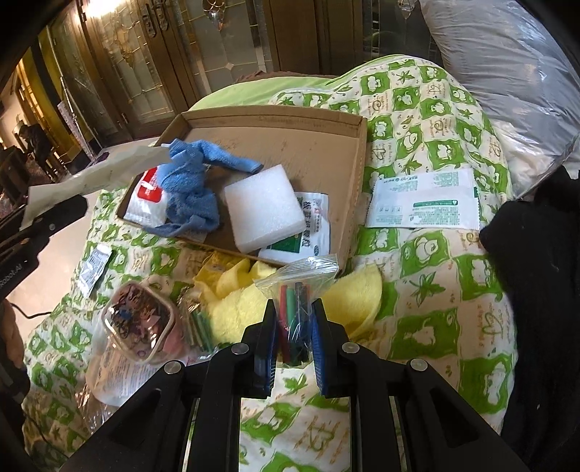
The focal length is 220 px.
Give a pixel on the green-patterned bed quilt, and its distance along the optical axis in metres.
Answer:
(435, 120), 0.207 metres

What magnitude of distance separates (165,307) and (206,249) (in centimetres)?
8.4

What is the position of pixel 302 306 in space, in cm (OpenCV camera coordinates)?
(0.4, 2.9, 11.2)

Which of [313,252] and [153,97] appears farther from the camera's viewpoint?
[153,97]

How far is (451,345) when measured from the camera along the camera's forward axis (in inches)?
4.13

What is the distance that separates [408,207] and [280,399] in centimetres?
21.8

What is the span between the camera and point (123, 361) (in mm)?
157

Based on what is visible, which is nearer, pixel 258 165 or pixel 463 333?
pixel 463 333

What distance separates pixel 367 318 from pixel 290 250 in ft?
0.338

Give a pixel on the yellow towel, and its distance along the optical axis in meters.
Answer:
(236, 309), 0.166 meters

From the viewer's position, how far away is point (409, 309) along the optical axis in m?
0.146

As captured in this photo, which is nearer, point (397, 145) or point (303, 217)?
point (303, 217)

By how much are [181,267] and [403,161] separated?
0.953 ft

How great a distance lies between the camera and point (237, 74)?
3.126ft

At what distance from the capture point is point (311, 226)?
0.234 m

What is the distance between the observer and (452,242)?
0.156 m

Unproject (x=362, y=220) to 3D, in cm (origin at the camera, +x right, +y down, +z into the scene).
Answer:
(7.6, -3.2, 24.5)

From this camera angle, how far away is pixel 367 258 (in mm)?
217

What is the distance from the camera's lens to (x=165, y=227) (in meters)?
0.229
